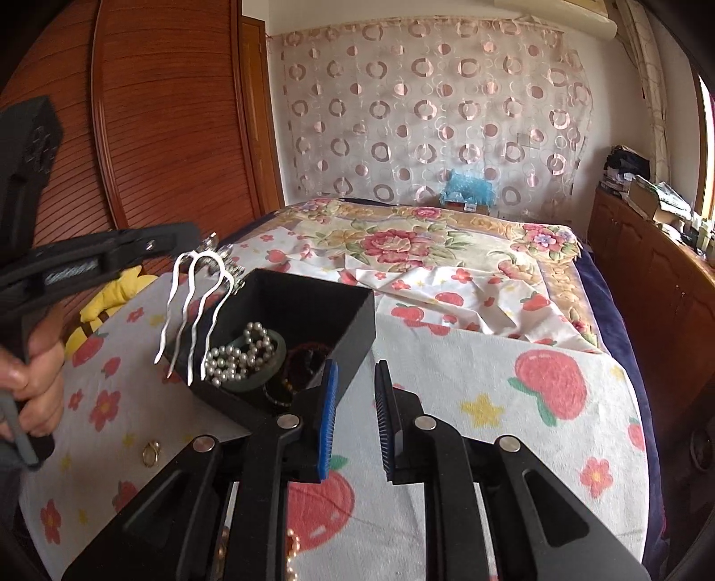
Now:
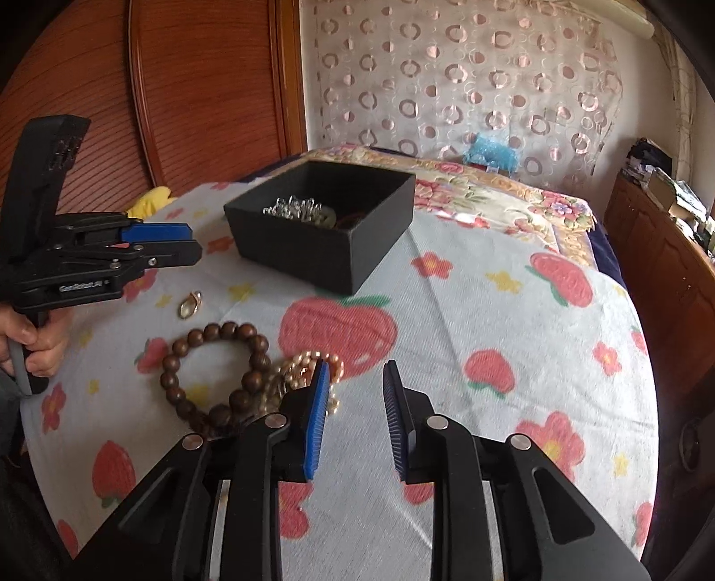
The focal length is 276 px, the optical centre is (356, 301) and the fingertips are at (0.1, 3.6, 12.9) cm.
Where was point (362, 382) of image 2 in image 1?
[320, 555]
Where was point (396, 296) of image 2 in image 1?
[353, 454]
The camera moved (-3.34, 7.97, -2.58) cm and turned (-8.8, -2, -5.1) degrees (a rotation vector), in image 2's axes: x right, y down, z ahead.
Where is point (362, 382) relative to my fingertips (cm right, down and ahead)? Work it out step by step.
Match in image 1: (320, 555)
Lens distortion: too large to triangulate
Estimated depth ≈ 15.6 cm
Right of the camera = (x - centre x) × depth / focal length = (362 - 356) × 15.6 / 276 = 0.3 cm
Down from the camera = (y - centre y) × depth / focal length = (382 - 301) × 15.6 / 276 = 4.6 cm
Offset = (right, down, depth) - fingertips = (0.3, 4.6, 15.6) - (0.1, 3.6, 12.9) = (0.2, 1.0, 2.7) cm
Would the fingertips close on that exact spot? no
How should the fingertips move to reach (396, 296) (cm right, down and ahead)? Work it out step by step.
Match in image 1: (353, 454)
Lens distortion: too large to triangulate
Estimated depth ≈ 20.4 cm
Right of the camera = (x - centre x) × depth / focal length = (396 - 356) × 20.4 / 276 = 3.0 cm
Down from the camera = (y - centre y) × depth / focal length = (296 - 301) × 20.4 / 276 = -0.4 cm
Offset = (right, down, depth) - fingertips = (3.0, -0.4, 20.4) - (0.1, 3.6, 12.9) = (2.9, -4.0, 7.5) cm
Would the fingertips close on that exact spot? no
